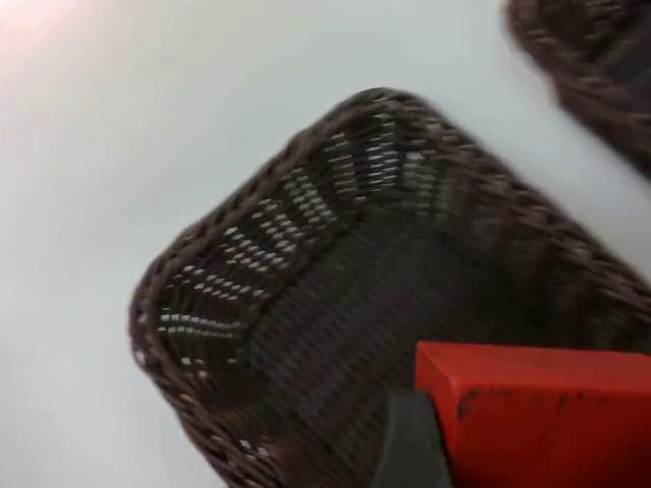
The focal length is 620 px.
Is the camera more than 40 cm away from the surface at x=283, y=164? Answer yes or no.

no

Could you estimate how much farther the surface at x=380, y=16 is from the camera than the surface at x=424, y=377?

28.0 cm

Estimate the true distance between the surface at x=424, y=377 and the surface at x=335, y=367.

20.3 cm

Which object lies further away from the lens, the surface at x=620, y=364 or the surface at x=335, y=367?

the surface at x=335, y=367

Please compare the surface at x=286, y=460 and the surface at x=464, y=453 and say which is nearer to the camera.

the surface at x=464, y=453

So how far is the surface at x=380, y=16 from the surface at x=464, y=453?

35.8 cm

